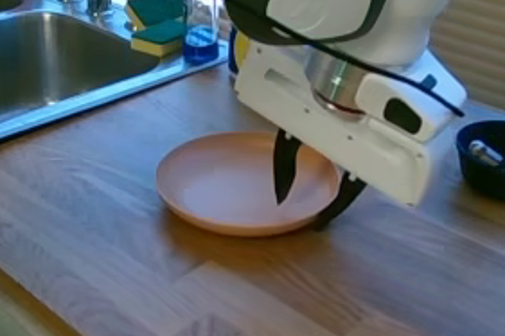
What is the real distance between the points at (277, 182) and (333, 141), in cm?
9.8
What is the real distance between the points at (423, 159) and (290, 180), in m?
0.17
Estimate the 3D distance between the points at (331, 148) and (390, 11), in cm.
15.5
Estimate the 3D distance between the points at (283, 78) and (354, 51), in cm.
10.4
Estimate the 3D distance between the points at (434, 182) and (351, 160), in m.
0.07
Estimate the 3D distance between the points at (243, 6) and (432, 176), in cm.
21.2
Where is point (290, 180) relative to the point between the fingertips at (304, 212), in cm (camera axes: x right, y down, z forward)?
-1.6, -3.2, -1.2
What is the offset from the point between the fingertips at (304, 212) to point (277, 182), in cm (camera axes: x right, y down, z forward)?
-2.8, -3.0, -1.4
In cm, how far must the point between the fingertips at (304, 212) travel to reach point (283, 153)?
7.3
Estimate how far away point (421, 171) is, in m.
0.56
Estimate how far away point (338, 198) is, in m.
0.64
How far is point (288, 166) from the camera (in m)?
0.66
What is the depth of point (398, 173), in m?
0.58
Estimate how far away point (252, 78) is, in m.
0.63
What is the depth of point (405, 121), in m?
0.53
